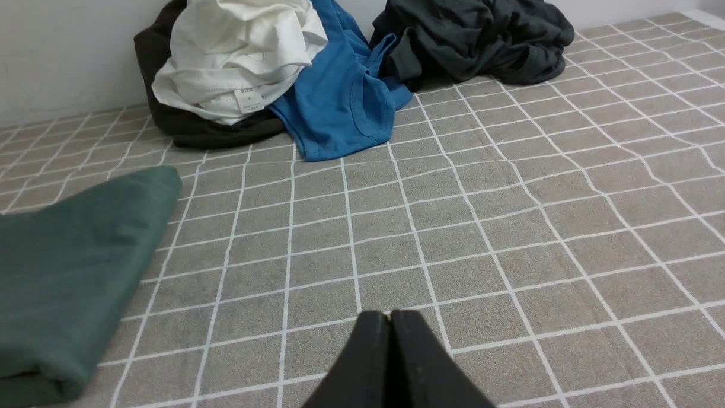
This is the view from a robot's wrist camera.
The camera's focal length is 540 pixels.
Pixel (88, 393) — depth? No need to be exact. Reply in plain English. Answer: 33 centimetres.
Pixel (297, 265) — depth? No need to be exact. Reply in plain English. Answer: 41 centimetres.
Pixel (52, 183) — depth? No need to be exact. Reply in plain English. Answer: 61 centimetres.
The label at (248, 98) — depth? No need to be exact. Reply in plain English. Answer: 59 centimetres.
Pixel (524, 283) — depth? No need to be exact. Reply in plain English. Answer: 35 centimetres.
